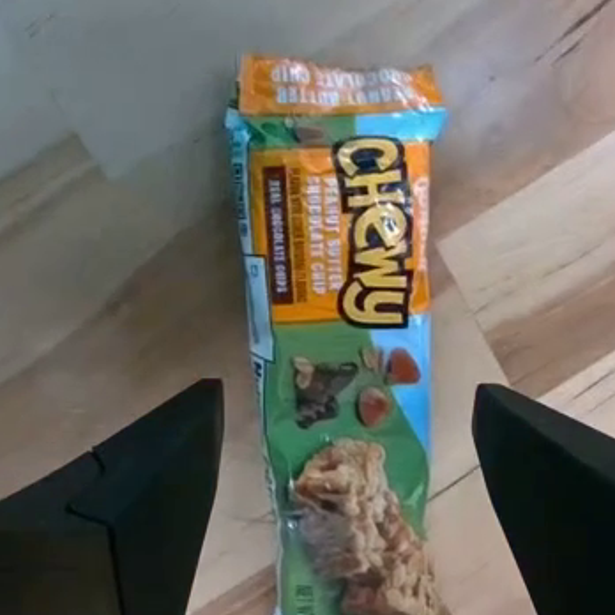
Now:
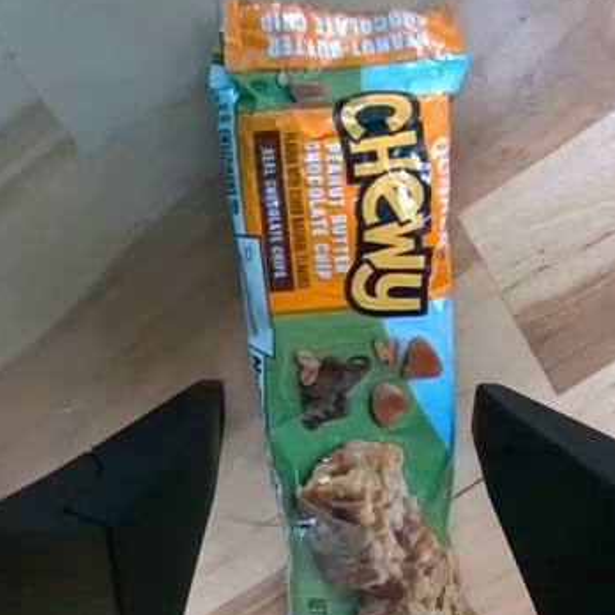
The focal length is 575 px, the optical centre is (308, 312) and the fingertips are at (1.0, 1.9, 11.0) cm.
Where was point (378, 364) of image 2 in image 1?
[365, 370]
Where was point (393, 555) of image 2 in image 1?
[374, 545]
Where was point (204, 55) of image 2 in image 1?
[219, 100]
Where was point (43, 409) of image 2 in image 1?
[56, 409]
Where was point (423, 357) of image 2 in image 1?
[404, 365]
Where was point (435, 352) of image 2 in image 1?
[415, 361]
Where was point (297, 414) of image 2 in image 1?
[292, 414]
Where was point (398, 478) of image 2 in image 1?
[380, 474]
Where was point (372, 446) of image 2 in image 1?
[357, 444]
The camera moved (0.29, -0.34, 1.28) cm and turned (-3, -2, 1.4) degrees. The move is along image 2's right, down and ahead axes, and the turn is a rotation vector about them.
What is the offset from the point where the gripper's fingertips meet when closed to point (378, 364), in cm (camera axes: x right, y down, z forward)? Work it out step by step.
In image 1: (365, 370)
Lens distortion: small
Corrected for the turn = (365, 370) rotated by (3, 2, -1.4) degrees = (386, 338)
Parallax in y = 338 − 364 = -26 px
Pixels from centre = 338 − 312 = 26 px
Depth = (focal length × move down − pixels from centre × move ahead) ÷ parallax = (575 × (-0.34) − 26 × 1.28) ÷ (-26) = (-195.5 − 33.28) ÷ (-26) = -228.78 ÷ (-26) = 8.8 cm
Right of the camera = (x − centre x) × depth ÷ focal length = (378 − 308) × 8.8 ÷ 575 = 1.1 cm
Down from the camera = (y − centre y) × depth ÷ focal length = (364 − 312) × 8.8 ÷ 575 = 0.8 cm
Offset = (right, down, depth) − fingertips = (1.1, 0.8, 8.8) − (1.0, 1.9, 11.0) = (0.1, -1.1, -2.2) cm
Would closing now pinch that exact spot? maybe
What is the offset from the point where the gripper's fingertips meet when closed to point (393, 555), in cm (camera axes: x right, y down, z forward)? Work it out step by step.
In image 1: (374, 545)
Lens distortion: small
Corrected for the turn = (374, 545) rotated by (3, 2, -1.4) degrees = (398, 510)
Parallax in y = 510 − 555 = -45 px
Pixels from centre = 510 − 312 = 198 px
Depth = (focal length × move down − pixels from centre × move ahead) ÷ parallax = (575 × (-0.34) − 198 × 1.28) ÷ (-45) = (-195.5 − 253.44) ÷ (-45) = -448.94 ÷ (-45) = 10.0 cm
Right of the camera = (x − centre x) × depth ÷ focal length = (393 − 308) × 10.0 ÷ 575 = 1.5 cm
Down from the camera = (y − centre y) × depth ÷ focal length = (555 − 312) × 10.0 ÷ 575 = 4.2 cm
Offset = (right, down, depth) − fingertips = (1.5, 4.2, 10.0) − (1.0, 1.9, 11.0) = (0.5, 2.3, -1.0) cm
Would closing now pinch that exact spot? no
